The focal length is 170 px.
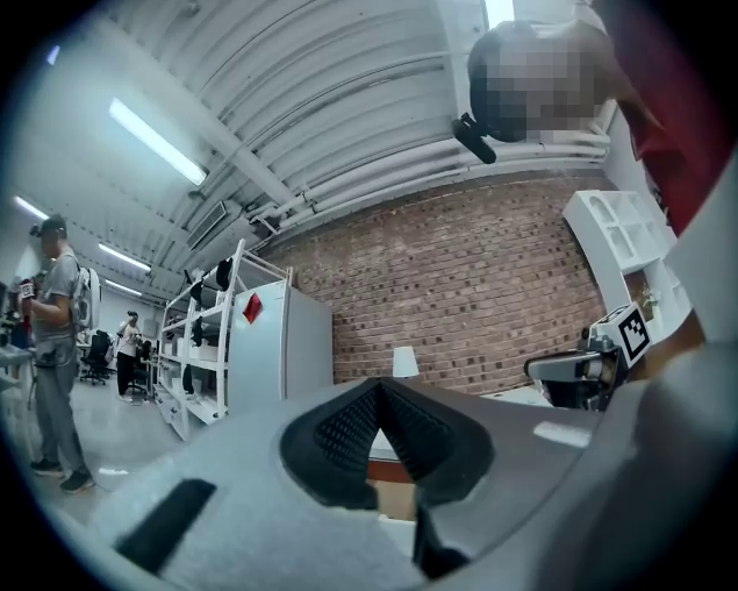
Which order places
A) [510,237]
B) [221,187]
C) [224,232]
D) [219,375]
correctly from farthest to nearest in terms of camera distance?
1. [224,232]
2. [221,187]
3. [510,237]
4. [219,375]

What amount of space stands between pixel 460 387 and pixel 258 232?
105.59 inches

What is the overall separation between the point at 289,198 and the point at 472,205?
193.5 centimetres

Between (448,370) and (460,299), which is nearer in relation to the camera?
(448,370)

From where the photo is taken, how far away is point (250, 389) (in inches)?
32.50

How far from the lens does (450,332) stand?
114.6cm

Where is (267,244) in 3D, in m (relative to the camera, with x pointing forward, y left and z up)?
(2.246, 1.433, 0.715)

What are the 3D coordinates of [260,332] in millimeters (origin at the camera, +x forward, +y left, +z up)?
(916, 624, -212)

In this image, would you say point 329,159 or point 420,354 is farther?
point 329,159

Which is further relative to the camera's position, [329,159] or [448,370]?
[329,159]

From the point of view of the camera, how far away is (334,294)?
1.577 metres

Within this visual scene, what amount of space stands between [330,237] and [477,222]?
4.706 feet

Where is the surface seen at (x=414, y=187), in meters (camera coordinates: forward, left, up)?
(1.601, -0.461, 1.103)

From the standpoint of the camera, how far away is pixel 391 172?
150.5 centimetres

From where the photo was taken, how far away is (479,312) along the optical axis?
1.109 m

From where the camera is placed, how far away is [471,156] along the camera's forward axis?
3.898 ft

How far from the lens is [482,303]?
111.9 cm

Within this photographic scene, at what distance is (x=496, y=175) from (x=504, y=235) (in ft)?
2.644

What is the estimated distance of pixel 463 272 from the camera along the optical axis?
1231 mm

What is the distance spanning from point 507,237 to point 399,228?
937 millimetres

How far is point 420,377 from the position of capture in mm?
1124

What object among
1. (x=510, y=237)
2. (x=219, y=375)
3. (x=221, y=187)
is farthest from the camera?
(x=221, y=187)

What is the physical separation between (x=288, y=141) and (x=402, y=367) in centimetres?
216.5
